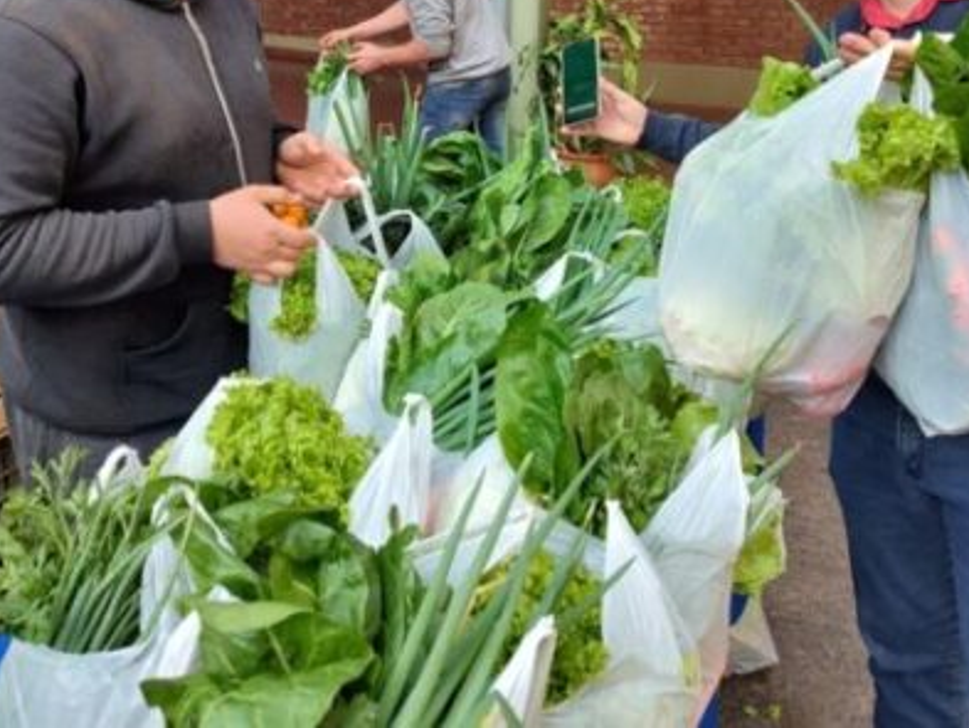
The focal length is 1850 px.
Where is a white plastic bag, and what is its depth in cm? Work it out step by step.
Location: (785, 250)
Edge pixels: (760, 388), (819, 87)
Size in pixels = √((819 − 760)² + (388 − 87)²) = 307 px
Real size ≈ 39.1 cm
Distance = focal length × real size / size in pixels = 1850 × 39.1 / 307 = 235.6 cm
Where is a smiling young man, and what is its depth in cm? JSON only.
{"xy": [129, 117], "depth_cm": 227.9}
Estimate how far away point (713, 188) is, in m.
2.436
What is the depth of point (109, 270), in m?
2.230
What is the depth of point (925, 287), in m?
2.294
